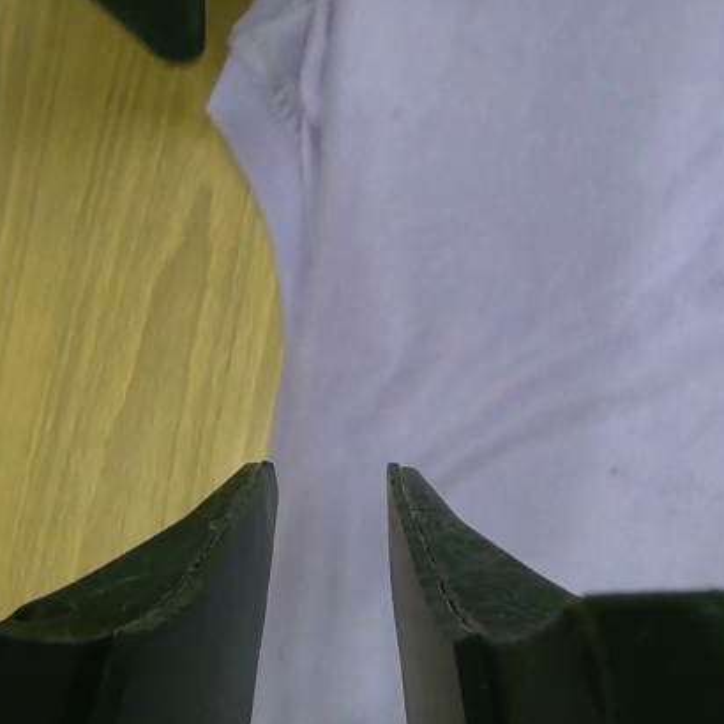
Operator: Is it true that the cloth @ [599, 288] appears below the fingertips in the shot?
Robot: No.
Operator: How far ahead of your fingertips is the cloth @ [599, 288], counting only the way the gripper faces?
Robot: Around 76 millimeters forward.
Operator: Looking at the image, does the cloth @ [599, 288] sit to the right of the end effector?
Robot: Yes.
